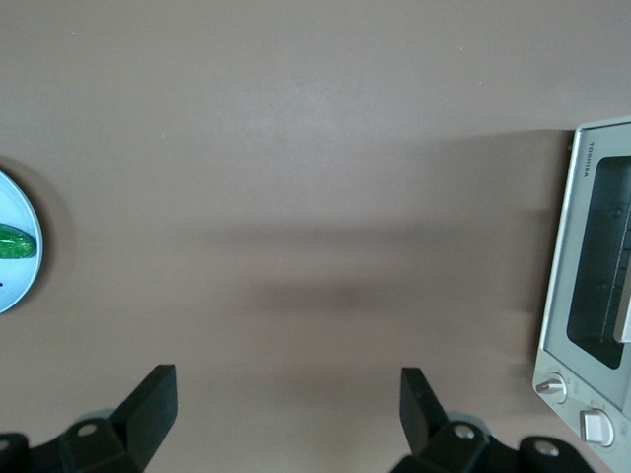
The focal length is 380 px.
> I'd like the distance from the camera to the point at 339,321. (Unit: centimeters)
55 cm.
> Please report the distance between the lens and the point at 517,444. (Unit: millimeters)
581 mm.
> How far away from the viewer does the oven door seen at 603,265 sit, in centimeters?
45 cm.
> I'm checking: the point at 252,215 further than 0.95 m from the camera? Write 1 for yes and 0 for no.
0
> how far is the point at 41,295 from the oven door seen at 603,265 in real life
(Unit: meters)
0.74 m.
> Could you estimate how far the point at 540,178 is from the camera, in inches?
20 in.
